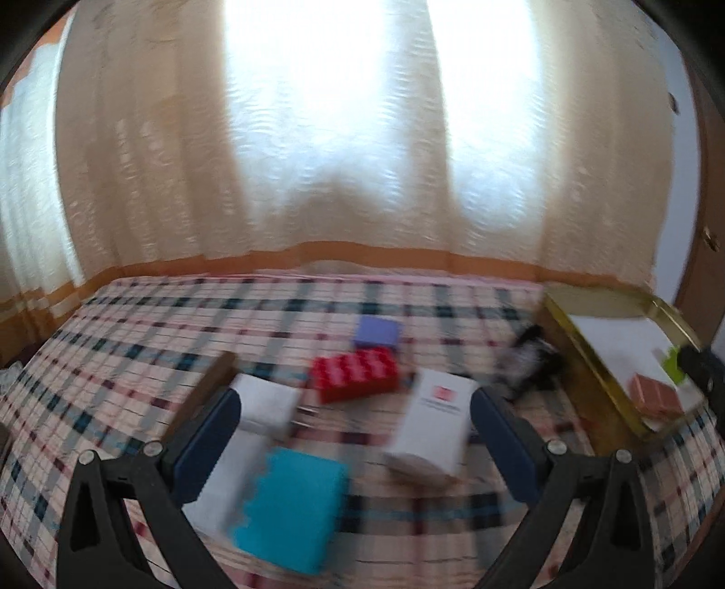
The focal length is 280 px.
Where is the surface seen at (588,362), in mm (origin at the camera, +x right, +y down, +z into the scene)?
(188, 42, 160)

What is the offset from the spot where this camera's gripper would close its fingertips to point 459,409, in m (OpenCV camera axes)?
(0.067, 0.028, 0.029)

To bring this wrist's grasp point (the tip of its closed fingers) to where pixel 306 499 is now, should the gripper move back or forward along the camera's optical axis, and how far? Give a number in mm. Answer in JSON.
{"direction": "back", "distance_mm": 22}

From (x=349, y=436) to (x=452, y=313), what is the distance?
185 mm

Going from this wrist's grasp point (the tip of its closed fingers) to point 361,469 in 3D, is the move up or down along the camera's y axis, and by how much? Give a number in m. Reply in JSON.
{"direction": "down", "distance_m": 0.065}

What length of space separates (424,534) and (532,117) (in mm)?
409

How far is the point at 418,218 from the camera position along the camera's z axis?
1.080 ft

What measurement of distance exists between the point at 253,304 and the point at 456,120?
329 mm

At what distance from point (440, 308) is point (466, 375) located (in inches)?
4.07

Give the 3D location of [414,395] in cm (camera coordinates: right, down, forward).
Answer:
(3.9, 5.6, 17.2)

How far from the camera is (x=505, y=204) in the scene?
0.297 m

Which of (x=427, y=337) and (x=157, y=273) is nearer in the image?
(x=427, y=337)

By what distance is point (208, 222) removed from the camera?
1.133 feet

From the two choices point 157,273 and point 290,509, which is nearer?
point 290,509

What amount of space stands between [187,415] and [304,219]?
293 millimetres

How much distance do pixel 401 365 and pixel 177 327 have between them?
253 mm

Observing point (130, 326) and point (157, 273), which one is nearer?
point (130, 326)

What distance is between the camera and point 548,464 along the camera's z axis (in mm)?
55

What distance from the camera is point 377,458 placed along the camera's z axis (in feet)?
0.522

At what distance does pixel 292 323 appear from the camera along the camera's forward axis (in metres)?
0.284

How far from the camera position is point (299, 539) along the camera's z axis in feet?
0.298

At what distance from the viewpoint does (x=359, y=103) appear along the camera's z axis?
264 millimetres

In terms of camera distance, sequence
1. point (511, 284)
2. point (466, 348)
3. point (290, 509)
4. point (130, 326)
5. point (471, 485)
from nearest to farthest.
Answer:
point (290, 509), point (471, 485), point (466, 348), point (130, 326), point (511, 284)

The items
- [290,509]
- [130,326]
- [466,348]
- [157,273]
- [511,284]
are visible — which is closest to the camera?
[290,509]

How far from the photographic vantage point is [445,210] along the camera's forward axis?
322 mm

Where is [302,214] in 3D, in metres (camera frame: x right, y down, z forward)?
(-0.072, -0.131, 0.359)

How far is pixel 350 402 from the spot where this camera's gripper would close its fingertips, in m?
0.077
